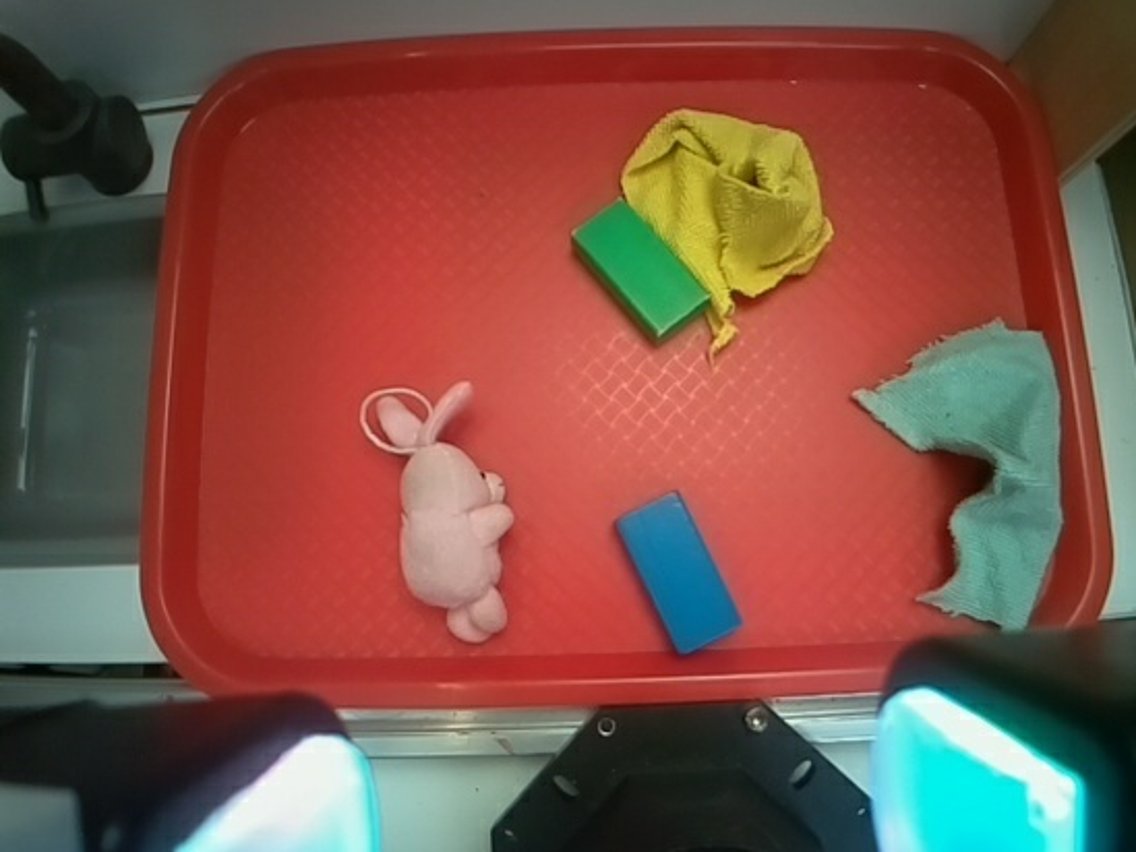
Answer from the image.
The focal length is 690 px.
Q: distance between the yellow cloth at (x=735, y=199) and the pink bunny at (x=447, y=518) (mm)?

166 mm

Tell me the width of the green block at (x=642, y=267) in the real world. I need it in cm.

2.9 cm

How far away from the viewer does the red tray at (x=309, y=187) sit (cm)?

30.4 cm

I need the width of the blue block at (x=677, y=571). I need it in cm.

3.0 cm

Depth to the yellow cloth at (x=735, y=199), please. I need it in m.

0.266 m

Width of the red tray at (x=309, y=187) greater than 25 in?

No

